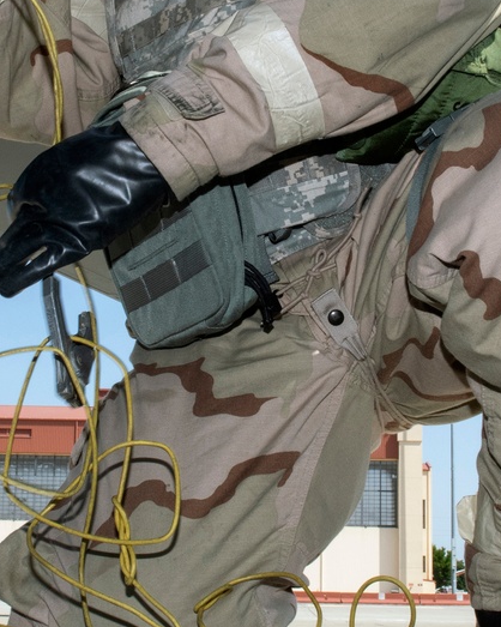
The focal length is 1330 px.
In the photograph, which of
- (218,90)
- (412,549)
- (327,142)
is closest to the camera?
(218,90)

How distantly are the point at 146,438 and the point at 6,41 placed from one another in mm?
690

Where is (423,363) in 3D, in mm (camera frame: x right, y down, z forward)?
(268, 77, 2067)

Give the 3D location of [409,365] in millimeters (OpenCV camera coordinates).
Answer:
(249, 80, 2096)

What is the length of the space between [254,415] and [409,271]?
16.6 inches

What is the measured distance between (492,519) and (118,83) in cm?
110

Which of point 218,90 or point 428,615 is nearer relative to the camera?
point 218,90

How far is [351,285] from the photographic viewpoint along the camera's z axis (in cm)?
214

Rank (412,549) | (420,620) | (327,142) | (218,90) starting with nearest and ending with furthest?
1. (218,90)
2. (327,142)
3. (420,620)
4. (412,549)

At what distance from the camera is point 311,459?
211 cm

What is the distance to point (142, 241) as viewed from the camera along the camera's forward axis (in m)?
1.96

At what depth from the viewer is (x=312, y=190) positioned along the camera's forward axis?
2.07 metres

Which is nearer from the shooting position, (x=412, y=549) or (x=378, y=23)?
(x=378, y=23)

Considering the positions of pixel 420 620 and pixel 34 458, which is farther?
pixel 34 458

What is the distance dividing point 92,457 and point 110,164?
48cm

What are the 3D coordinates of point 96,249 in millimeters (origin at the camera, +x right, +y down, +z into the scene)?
(-187, -78, 1628)

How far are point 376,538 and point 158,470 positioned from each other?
89.3ft

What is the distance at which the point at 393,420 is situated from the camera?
2.31m

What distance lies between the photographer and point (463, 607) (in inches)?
647

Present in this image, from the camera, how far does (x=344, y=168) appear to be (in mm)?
2099

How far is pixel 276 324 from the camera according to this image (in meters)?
2.15

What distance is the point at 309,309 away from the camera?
213 centimetres

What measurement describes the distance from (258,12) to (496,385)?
1.89ft
